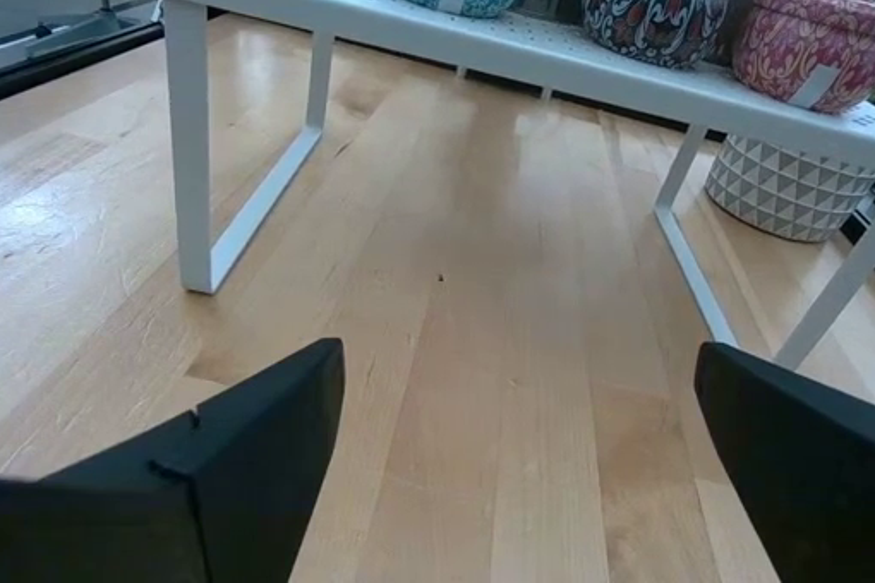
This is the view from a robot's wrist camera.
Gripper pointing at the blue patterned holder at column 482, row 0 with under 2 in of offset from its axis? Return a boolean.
false
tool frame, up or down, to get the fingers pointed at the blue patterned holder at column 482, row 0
up
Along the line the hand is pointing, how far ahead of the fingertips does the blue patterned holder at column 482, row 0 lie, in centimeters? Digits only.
14.2
